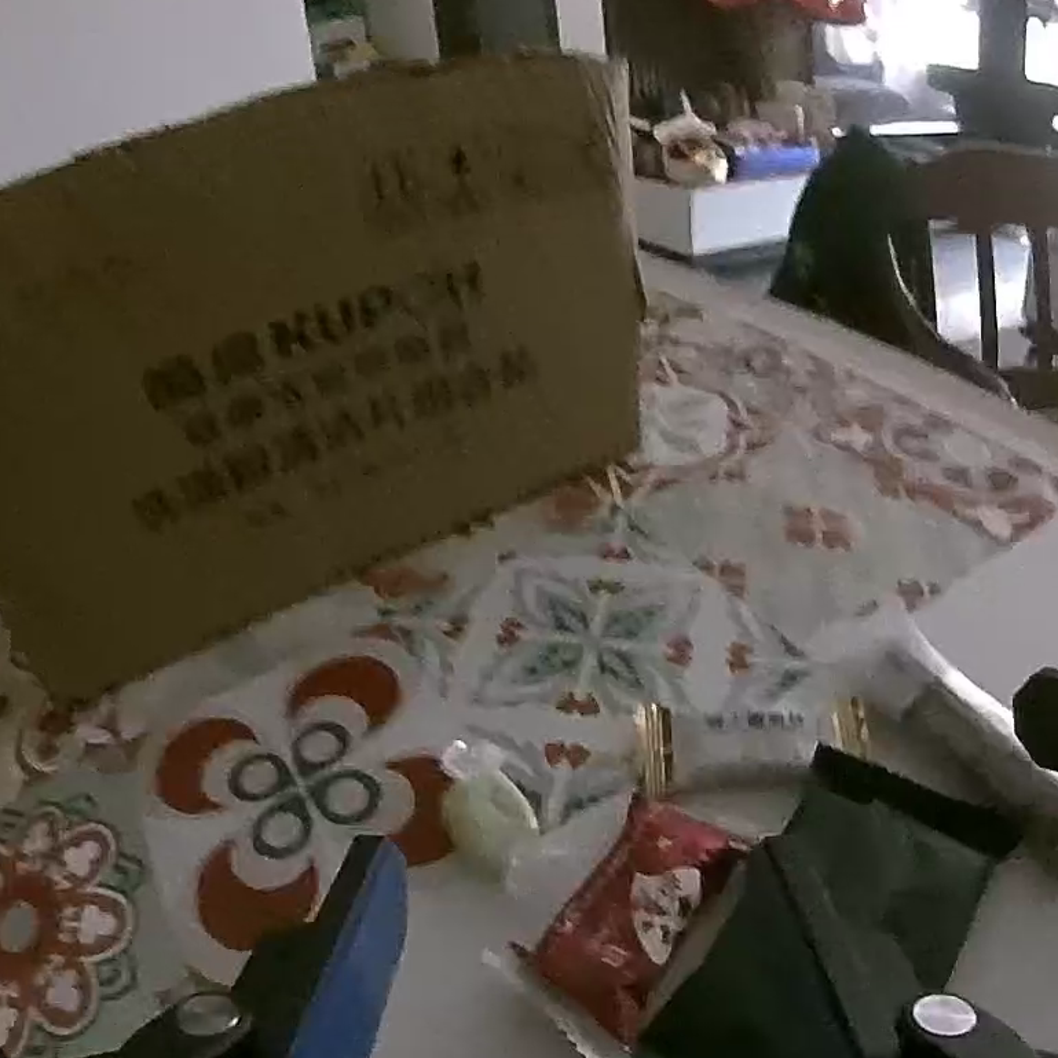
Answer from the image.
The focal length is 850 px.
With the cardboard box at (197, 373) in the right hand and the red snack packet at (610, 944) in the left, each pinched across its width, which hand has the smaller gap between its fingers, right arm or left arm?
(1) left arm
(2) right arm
1
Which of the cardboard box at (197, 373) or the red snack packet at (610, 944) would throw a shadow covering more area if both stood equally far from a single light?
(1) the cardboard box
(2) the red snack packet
1
